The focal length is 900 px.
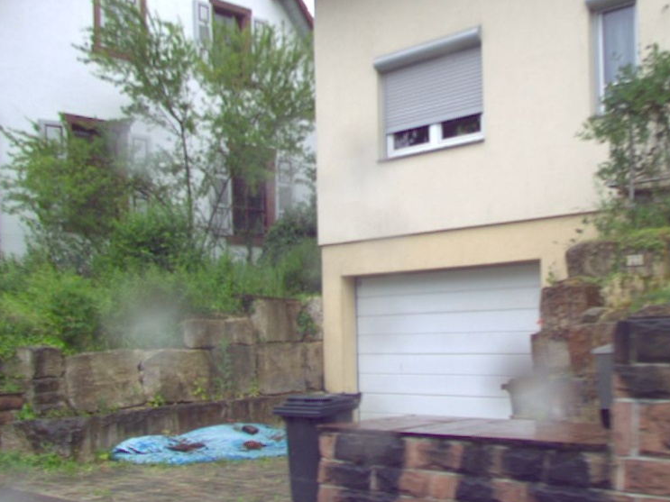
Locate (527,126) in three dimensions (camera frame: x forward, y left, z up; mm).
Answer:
(10320, -2206, 1373)

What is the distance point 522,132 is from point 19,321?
6.17 meters

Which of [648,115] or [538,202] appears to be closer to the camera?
[648,115]

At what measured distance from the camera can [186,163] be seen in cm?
1513

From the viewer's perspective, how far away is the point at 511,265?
10751 mm

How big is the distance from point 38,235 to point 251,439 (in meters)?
7.13

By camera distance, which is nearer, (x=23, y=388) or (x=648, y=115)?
(x=648, y=115)

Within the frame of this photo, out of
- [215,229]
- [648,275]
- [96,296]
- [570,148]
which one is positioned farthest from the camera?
[215,229]

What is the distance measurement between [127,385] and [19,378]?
119 centimetres

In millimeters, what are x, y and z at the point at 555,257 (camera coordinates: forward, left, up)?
(9996, -2469, -71)

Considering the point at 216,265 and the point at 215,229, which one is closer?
the point at 216,265

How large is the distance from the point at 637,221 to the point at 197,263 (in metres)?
7.42

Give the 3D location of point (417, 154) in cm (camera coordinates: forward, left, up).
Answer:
(1149, -105, 118)

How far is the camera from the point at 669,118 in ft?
26.0

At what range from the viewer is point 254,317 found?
12426mm

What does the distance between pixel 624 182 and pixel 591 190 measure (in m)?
1.51

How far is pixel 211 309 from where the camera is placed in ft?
40.0

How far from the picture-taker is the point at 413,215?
1143 centimetres

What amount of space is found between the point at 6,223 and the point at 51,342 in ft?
19.8

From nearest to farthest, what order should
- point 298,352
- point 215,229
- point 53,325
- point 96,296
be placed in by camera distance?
point 53,325
point 96,296
point 298,352
point 215,229

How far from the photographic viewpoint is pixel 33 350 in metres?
10.2

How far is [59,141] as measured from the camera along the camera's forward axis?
1545cm

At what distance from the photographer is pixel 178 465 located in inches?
378
